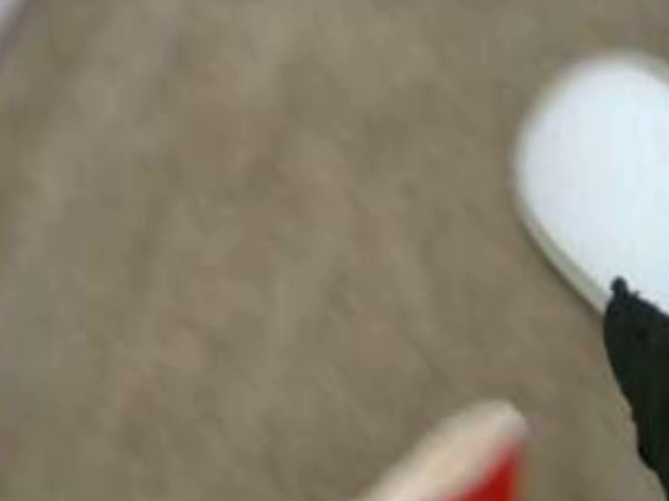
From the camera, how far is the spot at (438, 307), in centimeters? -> 54.0 centimeters
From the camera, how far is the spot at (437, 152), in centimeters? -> 61.4 centimeters
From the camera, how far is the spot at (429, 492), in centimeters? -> 36.8 centimeters
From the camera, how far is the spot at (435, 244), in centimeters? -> 56.9 centimeters
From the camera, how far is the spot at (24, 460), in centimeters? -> 56.2 centimeters
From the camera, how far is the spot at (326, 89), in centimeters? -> 68.4 centimeters
